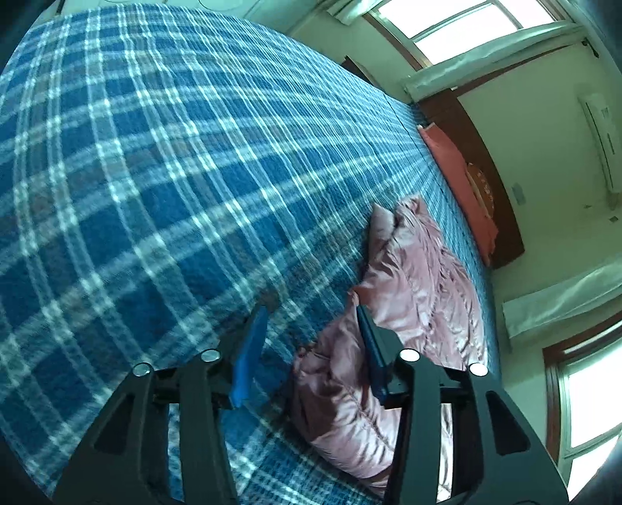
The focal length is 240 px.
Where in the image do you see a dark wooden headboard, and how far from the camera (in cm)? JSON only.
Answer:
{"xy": [494, 179], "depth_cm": 137.4}

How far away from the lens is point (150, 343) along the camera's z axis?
7.8cm

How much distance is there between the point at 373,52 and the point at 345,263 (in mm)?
2089

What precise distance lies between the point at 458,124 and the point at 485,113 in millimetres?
298

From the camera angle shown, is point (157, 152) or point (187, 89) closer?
point (157, 152)

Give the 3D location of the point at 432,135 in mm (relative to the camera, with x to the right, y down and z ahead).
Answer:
(805, -784, 1307)

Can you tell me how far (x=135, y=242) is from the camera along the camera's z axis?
0.281 ft

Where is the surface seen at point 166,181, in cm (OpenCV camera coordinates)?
(-7.5, -3.7, 10.4)

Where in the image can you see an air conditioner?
(599, 140)

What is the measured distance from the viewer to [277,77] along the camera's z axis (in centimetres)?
22.3

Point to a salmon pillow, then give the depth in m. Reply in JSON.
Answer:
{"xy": [455, 175], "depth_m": 1.200}

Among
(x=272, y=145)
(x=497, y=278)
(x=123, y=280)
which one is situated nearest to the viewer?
(x=123, y=280)

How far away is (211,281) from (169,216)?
3.8cm

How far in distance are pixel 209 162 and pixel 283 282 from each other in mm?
85

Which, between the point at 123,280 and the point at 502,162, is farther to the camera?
the point at 502,162

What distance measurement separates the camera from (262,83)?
0.20 m

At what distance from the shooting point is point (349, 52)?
1469mm

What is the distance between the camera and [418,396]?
5.6 cm

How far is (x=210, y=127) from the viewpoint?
0.14 metres

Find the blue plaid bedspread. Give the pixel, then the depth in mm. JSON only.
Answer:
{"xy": [156, 175], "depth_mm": 101}

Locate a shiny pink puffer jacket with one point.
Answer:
(412, 280)

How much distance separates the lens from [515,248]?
1.48 meters
